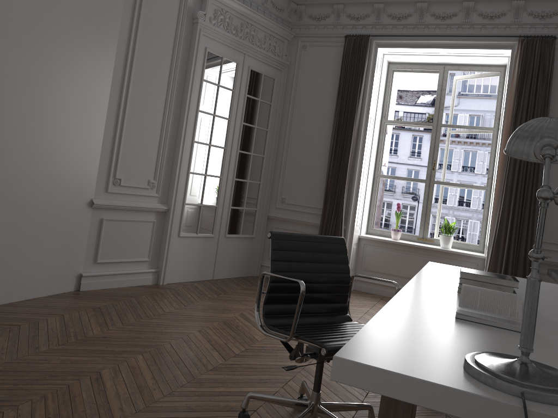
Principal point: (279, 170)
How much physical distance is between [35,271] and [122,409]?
6.48ft

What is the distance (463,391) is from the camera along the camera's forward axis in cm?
105

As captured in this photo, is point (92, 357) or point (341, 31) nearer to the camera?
point (92, 357)

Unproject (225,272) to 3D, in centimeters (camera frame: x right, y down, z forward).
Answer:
(-63, 121, 565)

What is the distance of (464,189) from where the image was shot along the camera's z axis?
342 inches

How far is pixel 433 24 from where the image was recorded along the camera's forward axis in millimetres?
5616

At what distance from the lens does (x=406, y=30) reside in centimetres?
575

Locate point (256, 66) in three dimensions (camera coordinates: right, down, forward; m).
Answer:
(-0.27, -1.24, 5.77)

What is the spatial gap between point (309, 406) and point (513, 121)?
4.06m

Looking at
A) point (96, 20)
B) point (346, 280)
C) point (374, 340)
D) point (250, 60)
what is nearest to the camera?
point (374, 340)

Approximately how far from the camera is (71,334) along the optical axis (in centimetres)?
316

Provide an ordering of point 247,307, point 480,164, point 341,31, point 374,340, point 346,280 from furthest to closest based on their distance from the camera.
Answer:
point 480,164 → point 341,31 → point 247,307 → point 346,280 → point 374,340

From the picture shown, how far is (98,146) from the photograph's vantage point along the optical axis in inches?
169

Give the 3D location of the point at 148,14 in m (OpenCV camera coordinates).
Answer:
(-1.25, -1.49, 4.60)

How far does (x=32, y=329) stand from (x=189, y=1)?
3.40 metres

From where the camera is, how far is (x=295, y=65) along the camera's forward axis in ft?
20.5

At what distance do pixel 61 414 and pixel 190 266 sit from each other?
3060mm

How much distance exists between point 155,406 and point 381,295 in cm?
406

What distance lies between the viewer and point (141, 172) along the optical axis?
4.69 metres

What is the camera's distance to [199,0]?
16.6 ft

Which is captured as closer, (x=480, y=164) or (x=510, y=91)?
(x=510, y=91)

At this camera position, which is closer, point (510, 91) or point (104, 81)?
point (104, 81)

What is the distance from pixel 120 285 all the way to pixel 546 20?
5182mm
